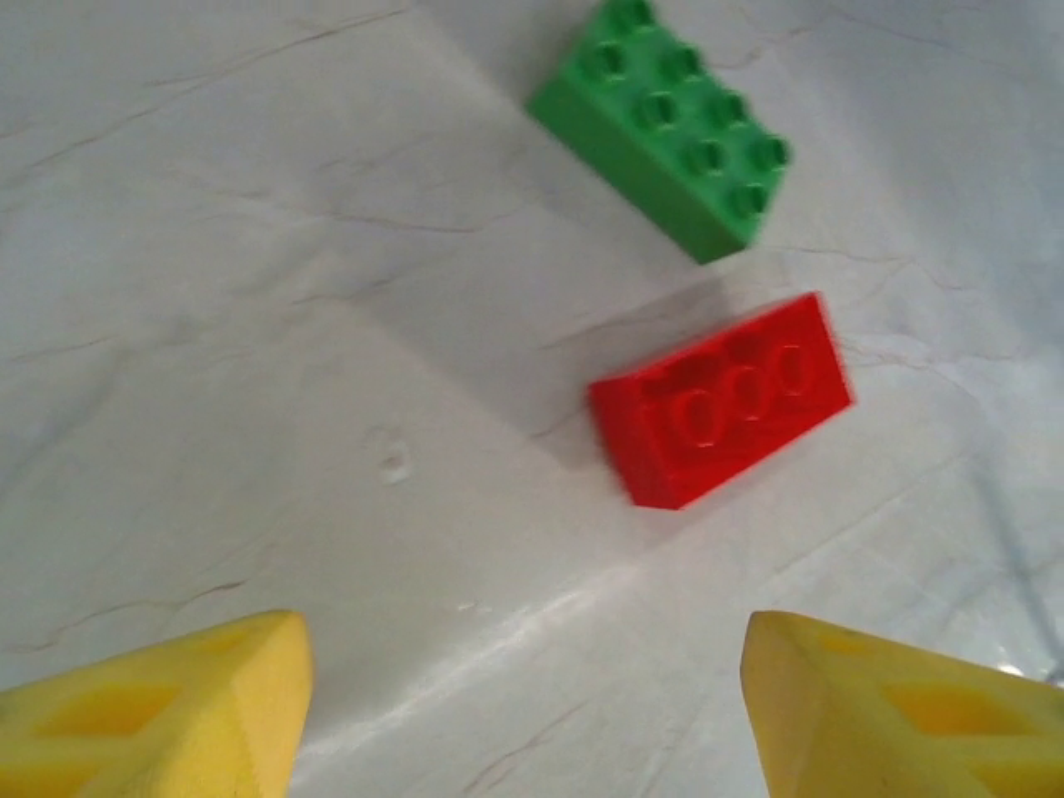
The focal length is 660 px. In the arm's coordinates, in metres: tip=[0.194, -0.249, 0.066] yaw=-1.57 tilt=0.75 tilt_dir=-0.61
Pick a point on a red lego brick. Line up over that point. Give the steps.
Red lego brick: pixel (704, 411)
Going straight down, the gripper lands at: (415, 599)
Offset right in the picture ~ 0.060 m
Offset up in the picture ~ 0.040 m
Picture right, in the arm's axes = (cos(yaw), sin(yaw)) = (cos(-1.57), sin(-1.57)) = (0.001, -1.000)
Picture up, in the arm's axes = (-sin(yaw), cos(yaw)) = (1.000, 0.001)
Move = offset right * picture right + offset up * picture up = 0.060 * (0.001, -1.000) + 0.040 * (1.000, 0.001) = (0.040, -0.060) m
Target = tip + move = (0.194, -0.249) + (0.040, -0.060) = (0.234, -0.309) m
Distance to move = sqrt(0.040**2 + (-0.060)**2) = 0.072 m
Lined up already (within 0.02 m)? 0.072 >= 0.02, so no
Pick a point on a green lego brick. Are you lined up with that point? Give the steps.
Green lego brick: pixel (634, 100)
Going straight down, the gripper lands at: (415, 599)
Offset right in the picture ~ 0.041 m
Offset up in the picture ~ 0.109 m
Picture right, in the arm's axes = (cos(yaw), sin(yaw)) = (cos(-1.57), sin(-1.57)) = (0.001, -1.000)
Picture up, in the arm's axes = (-sin(yaw), cos(yaw)) = (1.000, 0.001)
Move = offset right * picture right + offset up * picture up = 0.041 * (0.001, -1.000) + 0.109 * (1.000, 0.001) = (0.109, -0.041) m
Target = tip + move = (0.194, -0.249) + (0.109, -0.041) = (0.303, -0.290) m
Distance to move = sqrt(0.109**2 + (-0.041)**2) = 0.116 m
Lined up (within 0.02 m)? 0.116 >= 0.02, so no
